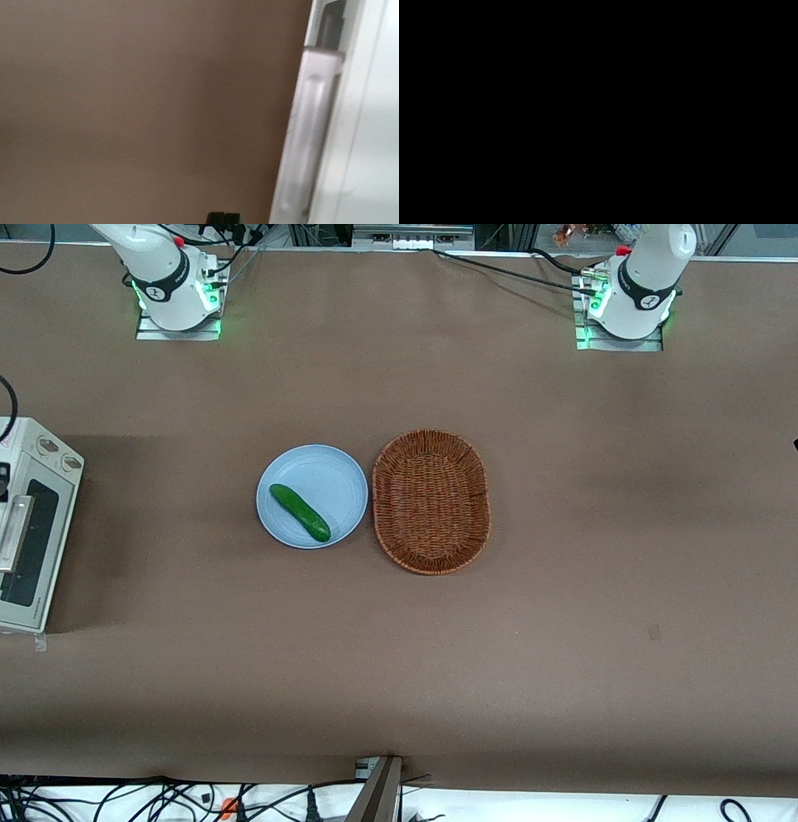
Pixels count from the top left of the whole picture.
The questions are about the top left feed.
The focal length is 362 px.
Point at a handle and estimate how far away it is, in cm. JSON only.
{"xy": [309, 131], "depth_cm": 25.1}
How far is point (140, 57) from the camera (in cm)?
42.5
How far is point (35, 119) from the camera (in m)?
0.43
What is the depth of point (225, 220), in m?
0.14
